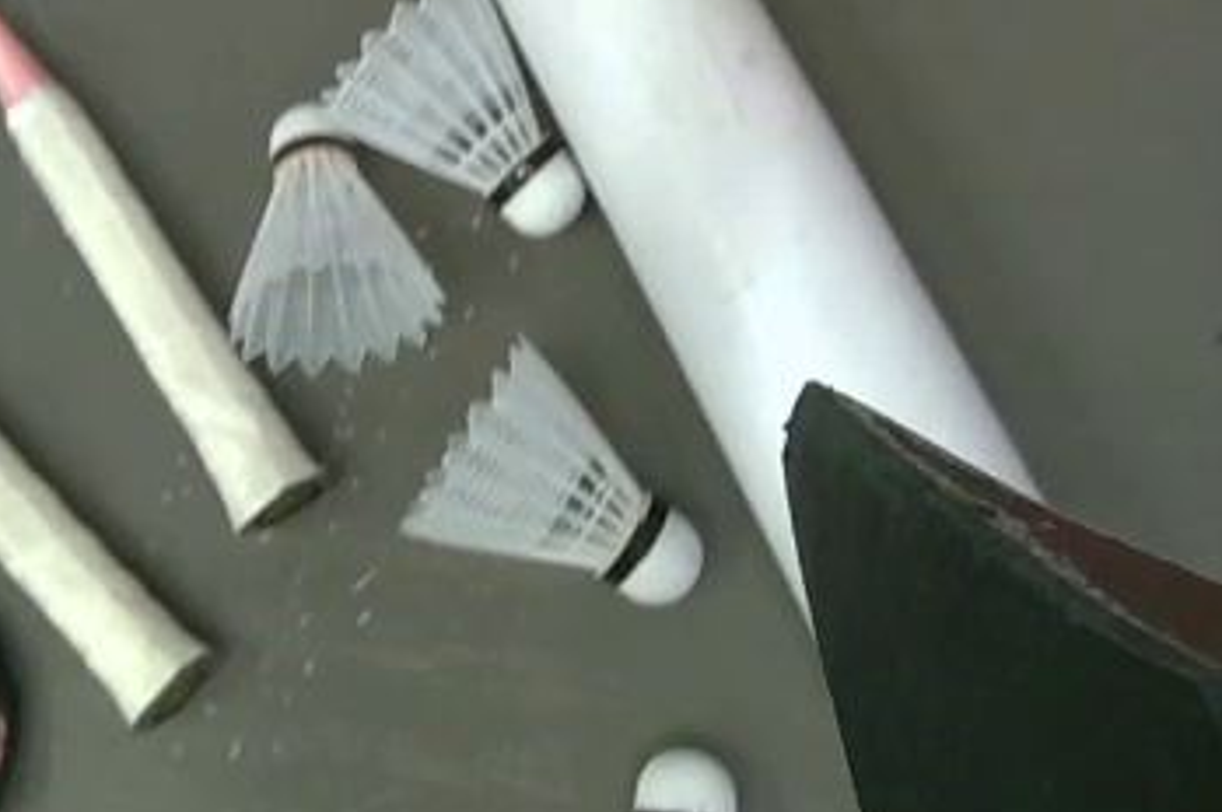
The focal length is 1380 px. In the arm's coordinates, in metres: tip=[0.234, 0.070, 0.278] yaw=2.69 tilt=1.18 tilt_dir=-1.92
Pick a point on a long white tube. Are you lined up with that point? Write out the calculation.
Long white tube: at (737, 201)
Going straight down, the gripper lands at: (607, 560)
Gap right in the image ≈ 0.041 m
Gap up in the image ≈ 0.087 m
Image right, in the arm's axes = (cos(yaw), sin(yaw)) = (cos(2.69), sin(2.69)) = (-0.900, 0.436)
Image up, in the arm's axes = (-sin(yaw), cos(yaw)) = (-0.436, -0.900)
Move = gap right * image right + gap up * image up = 0.041 * (-0.900, 0.436) + 0.087 * (-0.436, -0.900) = (-0.075, -0.060) m
Goal = tip + move = (0.234, 0.070) + (-0.075, -0.060) = (0.159, 0.010) m
Length of the move = sqrt((-0.075)^2 + (-0.060)^2) = 0.096 m
Lined up (within 0.02 m)? 0.096 >= 0.02, so no
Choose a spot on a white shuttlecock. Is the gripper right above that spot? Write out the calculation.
White shuttlecock: at (533, 484)
Going straight down, the gripper lands at: (607, 560)
Gap right in the image ≈ -0.017 m
Gap up in the image ≈ 0.019 m
Image right, in the arm's axes = (cos(yaw), sin(yaw)) = (cos(2.69), sin(2.69)) = (-0.900, 0.436)
Image up, in the arm's axes = (-sin(yaw), cos(yaw)) = (-0.436, -0.900)
Move = gap right * image right + gap up * image up = -0.017 * (-0.900, 0.436) + 0.019 * (-0.436, -0.900) = (0.007, -0.025) m
Goal = tip + move = (0.234, 0.070) + (0.007, -0.025) = (0.241, 0.045) m
Length of the move = sqrt(0.007^2 + (-0.025)^2) = 0.026 m
Lined up (within 0.02 m)? 0.026 >= 0.02, so no
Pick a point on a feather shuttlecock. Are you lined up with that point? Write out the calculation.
Feather shuttlecock: at (337, 292)
Going straight down, the gripper lands at: (607, 560)
Gap right in the image ≈ -0.076 m
Gap up in the image ≈ 0.080 m
Image right, in the arm's axes = (cos(yaw), sin(yaw)) = (cos(2.69), sin(2.69)) = (-0.900, 0.436)
Image up, in the arm's axes = (-sin(yaw), cos(yaw)) = (-0.436, -0.900)
Move = gap right * image right + gap up * image up = -0.076 * (-0.900, 0.436) + 0.080 * (-0.436, -0.900) = (0.034, -0.105) m
Goal = tip + move = (0.234, 0.070) + (0.034, -0.105) = (0.268, -0.035) m
Length of the move = sqrt(0.034^2 + (-0.105)^2) = 0.110 m
Lined up (within 0.02 m)? 0.110 >= 0.02, so no
